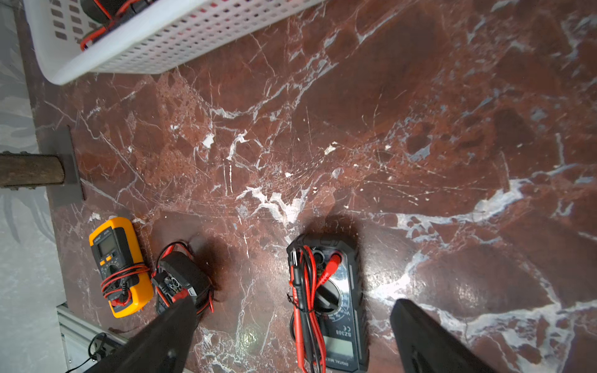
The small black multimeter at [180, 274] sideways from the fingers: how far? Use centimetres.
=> 13.3 left
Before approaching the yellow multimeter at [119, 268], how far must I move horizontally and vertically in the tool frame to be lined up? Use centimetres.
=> 27.1 left, 16.5 down
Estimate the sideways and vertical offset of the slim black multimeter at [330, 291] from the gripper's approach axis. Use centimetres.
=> 3.5 right, 7.8 down
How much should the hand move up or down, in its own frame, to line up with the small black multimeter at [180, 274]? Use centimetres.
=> 11.0 down
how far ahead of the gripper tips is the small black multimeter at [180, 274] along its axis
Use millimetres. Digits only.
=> 117
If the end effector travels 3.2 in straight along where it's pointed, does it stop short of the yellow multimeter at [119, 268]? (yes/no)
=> yes
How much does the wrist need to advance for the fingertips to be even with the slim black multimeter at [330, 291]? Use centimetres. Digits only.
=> 7.1
